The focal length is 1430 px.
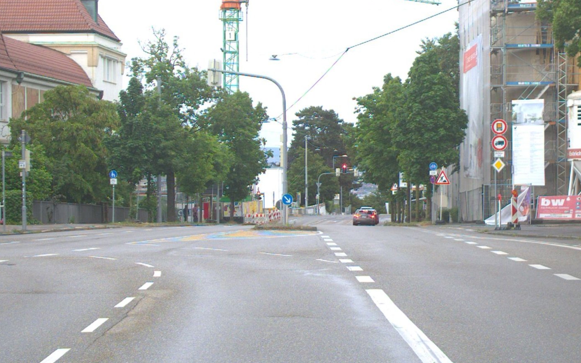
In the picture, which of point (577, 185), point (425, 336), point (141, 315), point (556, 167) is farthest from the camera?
point (577, 185)

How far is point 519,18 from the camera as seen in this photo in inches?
3067

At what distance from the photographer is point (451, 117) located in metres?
75.6

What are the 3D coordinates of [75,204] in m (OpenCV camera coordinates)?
(-11.36, 1.18, 75.63)

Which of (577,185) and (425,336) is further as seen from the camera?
(577,185)

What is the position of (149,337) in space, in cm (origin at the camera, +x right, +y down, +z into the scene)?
(-140, 154, 1415)

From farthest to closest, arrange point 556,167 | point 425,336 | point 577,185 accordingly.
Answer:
point 577,185
point 556,167
point 425,336

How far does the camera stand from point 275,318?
16.1m

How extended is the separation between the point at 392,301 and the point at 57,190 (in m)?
55.6

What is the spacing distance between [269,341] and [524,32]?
216 ft

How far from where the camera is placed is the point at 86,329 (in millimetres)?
14895

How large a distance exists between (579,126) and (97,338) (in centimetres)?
6285

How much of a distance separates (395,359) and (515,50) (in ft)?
222

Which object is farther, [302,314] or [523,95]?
[523,95]

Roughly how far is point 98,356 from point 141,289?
318 inches

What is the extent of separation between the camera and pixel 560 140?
250 feet

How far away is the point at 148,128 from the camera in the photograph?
77643mm

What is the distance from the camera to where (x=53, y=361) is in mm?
12390

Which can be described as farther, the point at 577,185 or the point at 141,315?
the point at 577,185

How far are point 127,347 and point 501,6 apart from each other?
64.4m

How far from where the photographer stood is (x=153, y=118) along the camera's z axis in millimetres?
77519

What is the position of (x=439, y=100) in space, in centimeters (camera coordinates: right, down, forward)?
(792, -429, 7615)

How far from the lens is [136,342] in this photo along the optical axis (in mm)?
13538
